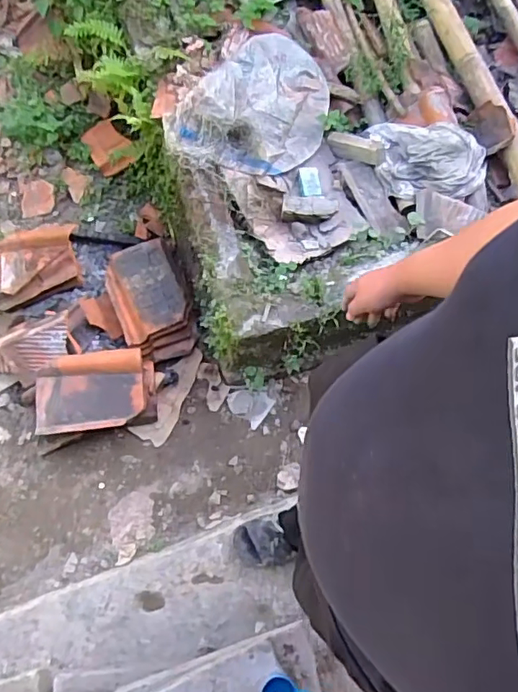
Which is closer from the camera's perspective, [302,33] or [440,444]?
[440,444]

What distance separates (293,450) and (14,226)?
1114 mm

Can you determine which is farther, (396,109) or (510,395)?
(396,109)

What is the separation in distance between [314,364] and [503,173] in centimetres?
73.5

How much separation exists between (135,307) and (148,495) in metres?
0.528

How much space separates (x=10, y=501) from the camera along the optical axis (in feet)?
5.010

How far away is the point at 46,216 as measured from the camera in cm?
171.1

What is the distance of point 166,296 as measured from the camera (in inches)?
61.99

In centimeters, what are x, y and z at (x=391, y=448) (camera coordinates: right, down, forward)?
(8.1, 6.0, 33.8)

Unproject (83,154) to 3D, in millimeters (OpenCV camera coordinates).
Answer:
(-553, -616, 1666)

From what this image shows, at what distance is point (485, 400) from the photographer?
0.905ft

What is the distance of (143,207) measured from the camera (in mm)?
1703

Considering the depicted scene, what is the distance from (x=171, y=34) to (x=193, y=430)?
3.814 feet

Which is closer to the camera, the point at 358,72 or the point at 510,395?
the point at 510,395

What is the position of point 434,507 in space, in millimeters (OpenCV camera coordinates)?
(92, 82, 294)

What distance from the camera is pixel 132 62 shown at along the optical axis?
1502mm

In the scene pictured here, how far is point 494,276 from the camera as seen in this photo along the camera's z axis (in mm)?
287

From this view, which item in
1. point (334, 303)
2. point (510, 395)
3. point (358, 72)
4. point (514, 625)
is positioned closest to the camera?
point (514, 625)

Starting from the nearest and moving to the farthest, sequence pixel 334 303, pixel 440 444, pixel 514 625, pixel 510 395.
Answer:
pixel 514 625
pixel 510 395
pixel 440 444
pixel 334 303

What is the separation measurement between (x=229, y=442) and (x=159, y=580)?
1.296 ft

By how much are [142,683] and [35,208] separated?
1.345m

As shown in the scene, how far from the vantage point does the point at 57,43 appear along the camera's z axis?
1.603 metres

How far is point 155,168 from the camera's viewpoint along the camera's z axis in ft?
5.328
